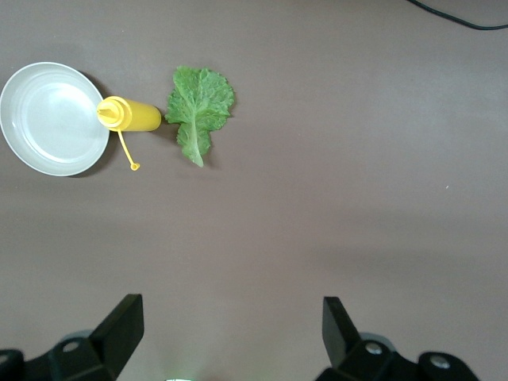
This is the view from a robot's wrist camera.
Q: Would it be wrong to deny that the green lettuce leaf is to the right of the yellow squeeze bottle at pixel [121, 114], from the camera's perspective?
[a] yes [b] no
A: [a]
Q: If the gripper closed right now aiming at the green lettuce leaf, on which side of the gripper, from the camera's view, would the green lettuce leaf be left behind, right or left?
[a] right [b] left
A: [b]
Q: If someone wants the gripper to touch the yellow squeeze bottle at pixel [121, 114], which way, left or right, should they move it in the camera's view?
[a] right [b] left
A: [b]
